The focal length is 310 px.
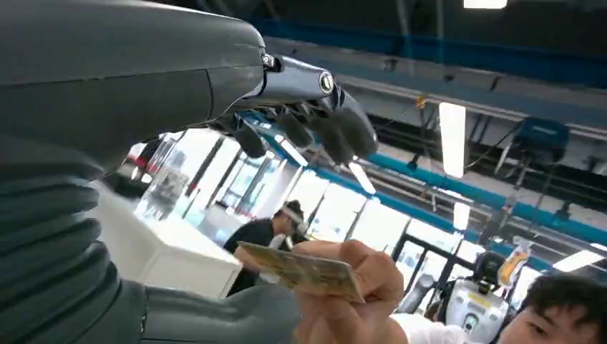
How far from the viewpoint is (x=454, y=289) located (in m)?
1.826

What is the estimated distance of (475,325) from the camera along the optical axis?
5.703 feet

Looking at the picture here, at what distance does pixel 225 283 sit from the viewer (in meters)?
0.636

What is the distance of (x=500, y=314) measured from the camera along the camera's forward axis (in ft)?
5.791

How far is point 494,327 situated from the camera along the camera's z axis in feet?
5.720
